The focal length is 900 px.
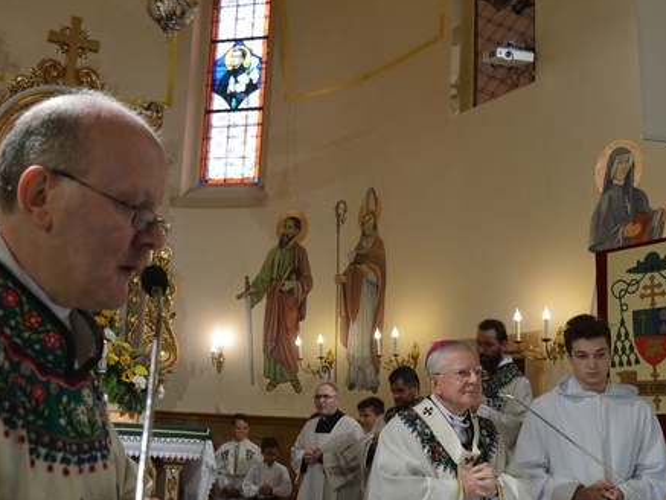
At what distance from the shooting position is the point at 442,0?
1048 centimetres

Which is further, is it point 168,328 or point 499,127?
point 168,328

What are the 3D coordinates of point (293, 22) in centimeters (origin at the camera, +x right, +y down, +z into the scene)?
(-56, -318, 1265)

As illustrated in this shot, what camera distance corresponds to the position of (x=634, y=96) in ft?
25.1

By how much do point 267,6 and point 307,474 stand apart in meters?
7.52

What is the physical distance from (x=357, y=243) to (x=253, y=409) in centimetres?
252

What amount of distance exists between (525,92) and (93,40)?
575cm

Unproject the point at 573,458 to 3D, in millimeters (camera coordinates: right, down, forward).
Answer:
(1214, 1051, 4576)

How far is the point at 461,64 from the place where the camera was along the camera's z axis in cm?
986

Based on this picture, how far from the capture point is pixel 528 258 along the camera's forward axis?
27.8ft

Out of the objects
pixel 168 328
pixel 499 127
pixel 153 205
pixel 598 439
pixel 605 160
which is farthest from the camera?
pixel 168 328

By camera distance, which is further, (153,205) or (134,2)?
(134,2)

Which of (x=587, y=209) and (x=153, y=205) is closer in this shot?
(x=153, y=205)

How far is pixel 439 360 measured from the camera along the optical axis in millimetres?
4202

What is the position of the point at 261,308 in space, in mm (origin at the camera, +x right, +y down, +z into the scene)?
(-936, 765, 11698)

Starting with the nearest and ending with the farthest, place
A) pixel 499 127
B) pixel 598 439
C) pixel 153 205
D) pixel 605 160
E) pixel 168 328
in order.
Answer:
pixel 153 205
pixel 598 439
pixel 605 160
pixel 499 127
pixel 168 328

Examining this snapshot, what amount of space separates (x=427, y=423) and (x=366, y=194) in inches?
272

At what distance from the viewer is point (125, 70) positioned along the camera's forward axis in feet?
41.8

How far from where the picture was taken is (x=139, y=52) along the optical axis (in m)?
12.9

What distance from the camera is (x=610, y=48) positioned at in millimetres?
7949

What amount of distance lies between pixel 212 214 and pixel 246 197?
1.75 feet

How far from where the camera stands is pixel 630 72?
25.3ft

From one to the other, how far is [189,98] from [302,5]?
83.3 inches
